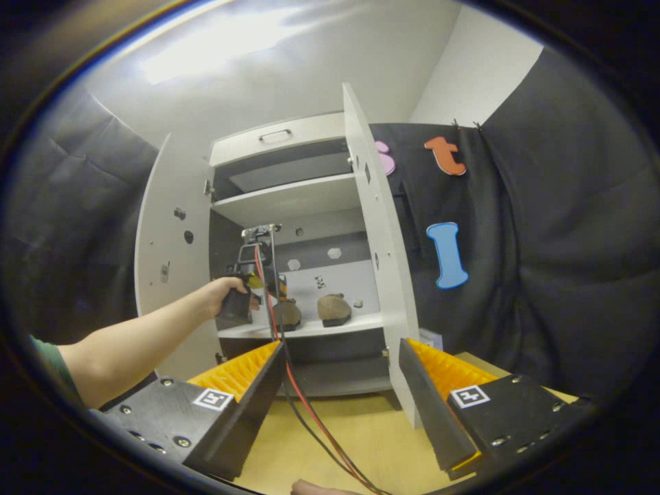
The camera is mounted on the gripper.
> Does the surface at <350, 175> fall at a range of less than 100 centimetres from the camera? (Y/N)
Y.
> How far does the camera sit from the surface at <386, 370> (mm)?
522 millimetres.
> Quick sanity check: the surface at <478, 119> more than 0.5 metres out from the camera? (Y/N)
Y.
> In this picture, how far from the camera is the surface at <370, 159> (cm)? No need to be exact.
32 centimetres.
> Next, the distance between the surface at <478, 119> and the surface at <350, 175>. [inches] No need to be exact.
50 inches.
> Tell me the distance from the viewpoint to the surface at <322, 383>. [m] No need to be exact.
0.51 metres.
